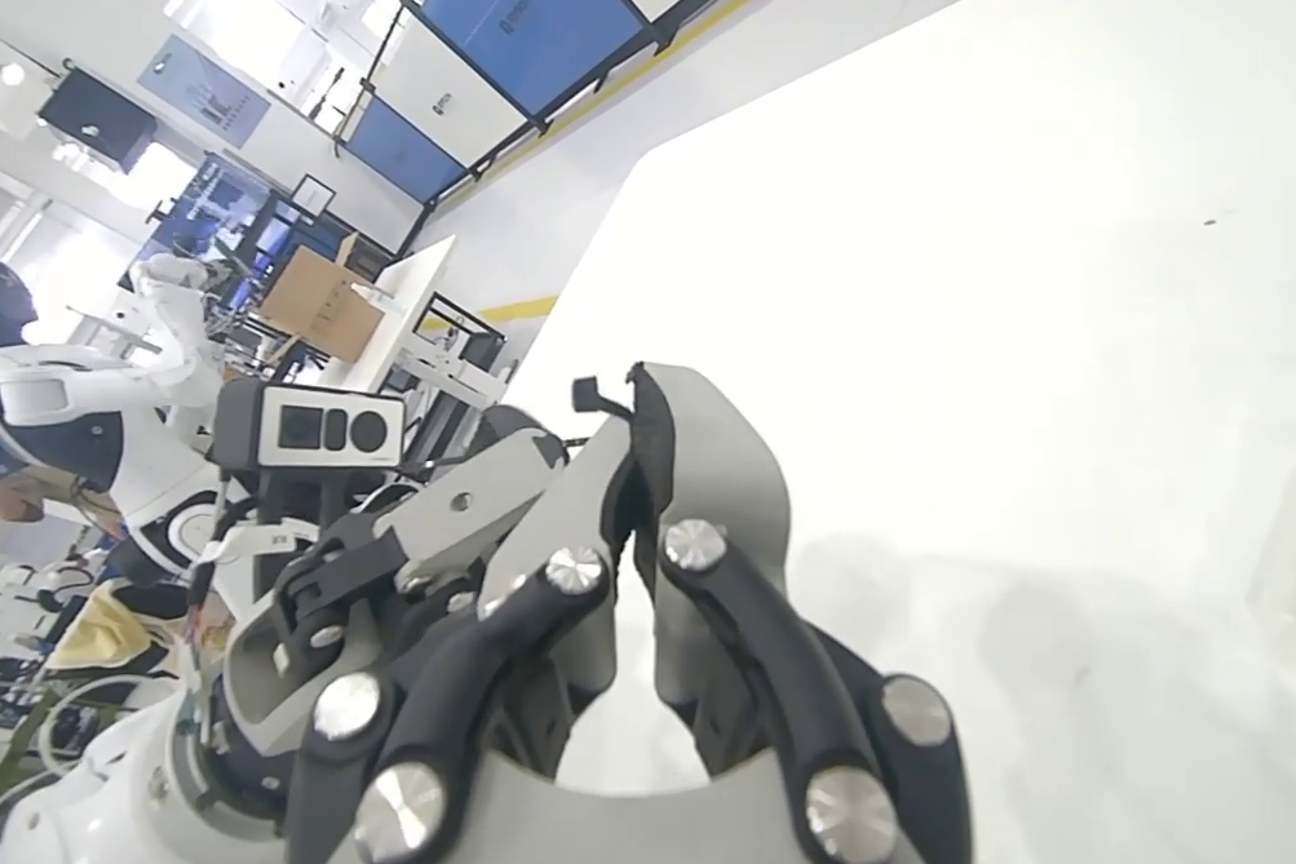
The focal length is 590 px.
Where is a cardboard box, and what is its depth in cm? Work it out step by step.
Pixel: (313, 302)
Edge pixels: (304, 340), (347, 270)
Apparent size = sqrt((347 - 304)^2 + (340 - 270)^2) = 82 px
Actual size ≈ 22.4 cm
Depth = focal length * actual size / apparent size = 590 * 22.4 / 82 = 161.2 cm
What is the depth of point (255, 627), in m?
0.168
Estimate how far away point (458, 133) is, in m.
4.191
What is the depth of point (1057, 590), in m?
0.206
